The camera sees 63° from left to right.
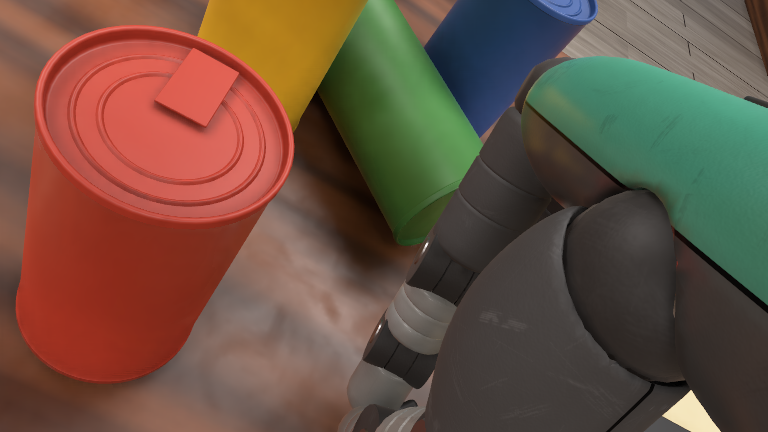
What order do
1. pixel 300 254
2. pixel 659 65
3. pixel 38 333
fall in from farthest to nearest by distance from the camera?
pixel 659 65
pixel 300 254
pixel 38 333

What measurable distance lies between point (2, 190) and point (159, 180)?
12.8 cm

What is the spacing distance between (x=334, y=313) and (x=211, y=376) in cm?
6.2

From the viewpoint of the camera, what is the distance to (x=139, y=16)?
12.41 inches

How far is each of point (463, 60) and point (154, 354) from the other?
20.7 cm

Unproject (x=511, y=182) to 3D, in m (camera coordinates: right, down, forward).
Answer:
(0.033, -0.009, 0.160)

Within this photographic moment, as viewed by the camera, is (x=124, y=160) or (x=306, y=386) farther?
(x=306, y=386)

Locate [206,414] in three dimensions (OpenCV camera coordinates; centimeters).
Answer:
(-6.5, 7.2, 22.7)

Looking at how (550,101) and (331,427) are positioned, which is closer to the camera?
(550,101)

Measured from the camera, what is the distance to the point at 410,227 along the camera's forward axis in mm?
302

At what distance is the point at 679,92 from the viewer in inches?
4.20

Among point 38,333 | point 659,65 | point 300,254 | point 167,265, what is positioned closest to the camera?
point 167,265

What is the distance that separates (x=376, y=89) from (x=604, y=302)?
0.219 meters

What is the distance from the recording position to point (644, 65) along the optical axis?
0.413ft

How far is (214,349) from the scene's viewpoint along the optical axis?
0.242m

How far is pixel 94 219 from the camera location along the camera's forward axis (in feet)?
0.462

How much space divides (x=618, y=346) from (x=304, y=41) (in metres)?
0.197

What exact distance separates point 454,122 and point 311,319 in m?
0.112

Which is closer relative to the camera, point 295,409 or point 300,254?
point 295,409

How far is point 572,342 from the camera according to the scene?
94mm

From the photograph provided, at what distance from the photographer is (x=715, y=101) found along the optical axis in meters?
0.101

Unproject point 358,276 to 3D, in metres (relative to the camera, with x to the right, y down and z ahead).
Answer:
(-0.012, 0.029, 0.293)

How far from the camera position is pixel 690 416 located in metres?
0.339
